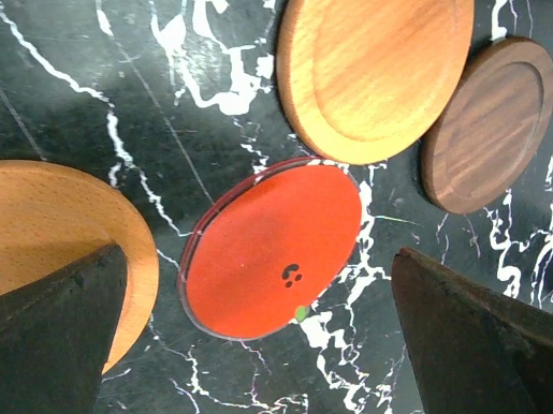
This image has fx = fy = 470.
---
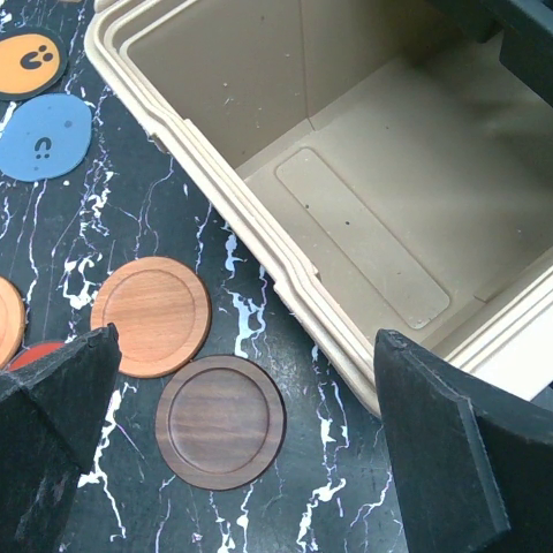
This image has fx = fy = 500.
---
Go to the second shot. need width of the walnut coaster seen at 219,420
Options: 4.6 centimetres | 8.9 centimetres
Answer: 8.9 centimetres
